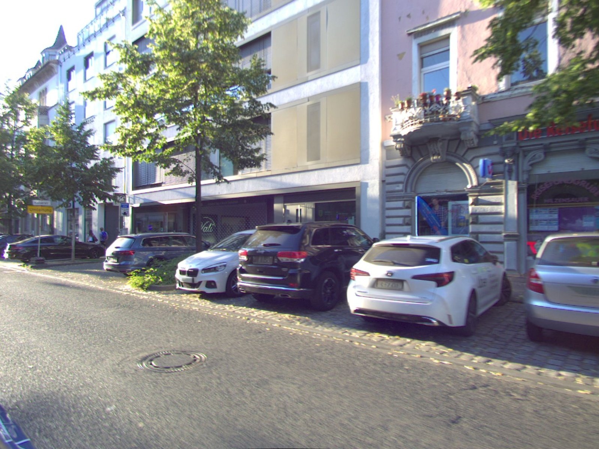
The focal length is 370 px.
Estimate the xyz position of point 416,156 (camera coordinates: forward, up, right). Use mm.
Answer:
(12372, 2165, 3821)

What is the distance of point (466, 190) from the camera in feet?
38.4

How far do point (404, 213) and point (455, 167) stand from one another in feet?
6.91

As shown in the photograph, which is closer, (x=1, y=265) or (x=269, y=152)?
(x=269, y=152)

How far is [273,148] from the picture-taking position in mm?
16149

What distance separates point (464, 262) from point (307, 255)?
2.62 m

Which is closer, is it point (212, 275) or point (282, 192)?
point (212, 275)

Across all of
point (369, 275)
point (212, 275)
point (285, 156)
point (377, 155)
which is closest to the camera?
point (369, 275)

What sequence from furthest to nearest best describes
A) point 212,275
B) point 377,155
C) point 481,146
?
point 377,155, point 481,146, point 212,275

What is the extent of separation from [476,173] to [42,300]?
1193 centimetres

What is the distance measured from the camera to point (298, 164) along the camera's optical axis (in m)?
15.3

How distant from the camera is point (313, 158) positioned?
48.5 feet

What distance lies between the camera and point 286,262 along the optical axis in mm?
6801

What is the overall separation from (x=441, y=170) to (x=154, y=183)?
56.2 feet

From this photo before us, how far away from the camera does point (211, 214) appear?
23292 millimetres

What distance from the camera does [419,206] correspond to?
41.7 ft

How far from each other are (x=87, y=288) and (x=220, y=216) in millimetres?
13525

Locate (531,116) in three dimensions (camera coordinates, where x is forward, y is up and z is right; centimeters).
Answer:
(647, 178, 394)

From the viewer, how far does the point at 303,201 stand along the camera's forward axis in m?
15.4

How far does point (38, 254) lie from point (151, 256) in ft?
36.0

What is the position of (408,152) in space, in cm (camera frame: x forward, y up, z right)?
(1234, 229, 355)

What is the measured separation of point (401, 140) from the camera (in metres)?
12.0

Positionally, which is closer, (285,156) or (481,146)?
(481,146)
